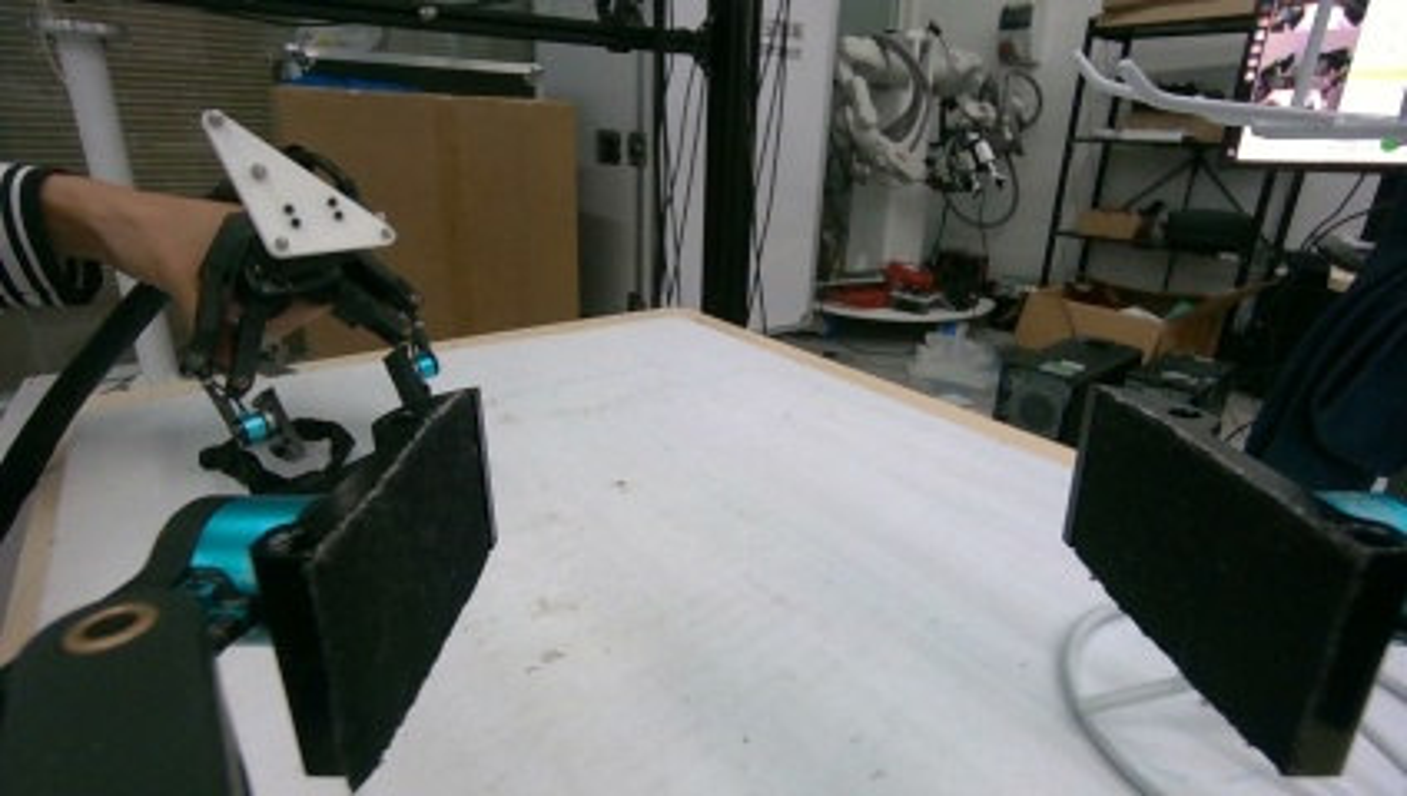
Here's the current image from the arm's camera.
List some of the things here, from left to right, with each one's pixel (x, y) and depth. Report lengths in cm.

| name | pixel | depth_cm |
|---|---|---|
| large brown cardboard box | [479, 197] | 194.1 |
| clear plastic bag | [960, 369] | 262.8 |
| black computer case | [1043, 393] | 156.4 |
| open cardboard box | [1156, 323] | 218.6 |

